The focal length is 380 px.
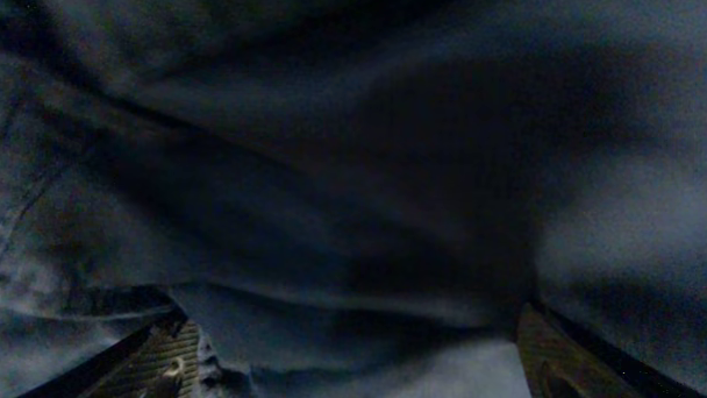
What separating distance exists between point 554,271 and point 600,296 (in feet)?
0.044

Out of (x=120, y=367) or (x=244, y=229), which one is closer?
(x=120, y=367)

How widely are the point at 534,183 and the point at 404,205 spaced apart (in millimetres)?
31

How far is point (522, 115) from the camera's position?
83mm

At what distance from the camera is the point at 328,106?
0.284 ft

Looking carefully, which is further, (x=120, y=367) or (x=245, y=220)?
(x=245, y=220)

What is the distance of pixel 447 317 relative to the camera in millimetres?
100

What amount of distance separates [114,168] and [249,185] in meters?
0.034

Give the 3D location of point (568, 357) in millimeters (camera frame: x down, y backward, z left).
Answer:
(32, -75, -43)

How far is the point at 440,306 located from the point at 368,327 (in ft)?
0.066

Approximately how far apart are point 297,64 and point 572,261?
81 mm

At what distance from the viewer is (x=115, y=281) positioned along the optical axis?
0.098m

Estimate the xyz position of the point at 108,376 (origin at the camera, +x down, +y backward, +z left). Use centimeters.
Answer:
(3.0, -6.3, 4.1)

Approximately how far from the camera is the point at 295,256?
99mm

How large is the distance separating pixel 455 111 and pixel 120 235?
8.9 centimetres

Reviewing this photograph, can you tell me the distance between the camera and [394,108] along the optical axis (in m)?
0.085

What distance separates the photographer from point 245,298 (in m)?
0.101

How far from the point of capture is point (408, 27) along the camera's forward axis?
0.255 ft

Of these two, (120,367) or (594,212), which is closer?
(120,367)

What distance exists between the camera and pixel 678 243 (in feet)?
0.288

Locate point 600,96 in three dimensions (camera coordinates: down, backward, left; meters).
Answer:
(-0.022, -0.081, -0.054)
